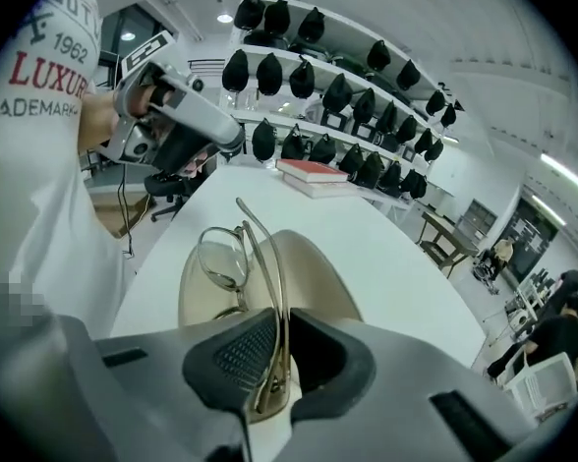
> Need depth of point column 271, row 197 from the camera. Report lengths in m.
about 0.398 m
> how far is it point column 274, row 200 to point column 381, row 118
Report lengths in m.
about 1.111 m
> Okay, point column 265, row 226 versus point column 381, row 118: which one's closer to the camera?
point column 265, row 226
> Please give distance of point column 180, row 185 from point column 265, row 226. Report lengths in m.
about 1.272 m
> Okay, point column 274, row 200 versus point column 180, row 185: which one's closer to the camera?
point column 274, row 200
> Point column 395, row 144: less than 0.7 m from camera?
no
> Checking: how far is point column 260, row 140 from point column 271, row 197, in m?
about 0.605 m
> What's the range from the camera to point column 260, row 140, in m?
about 0.789 m
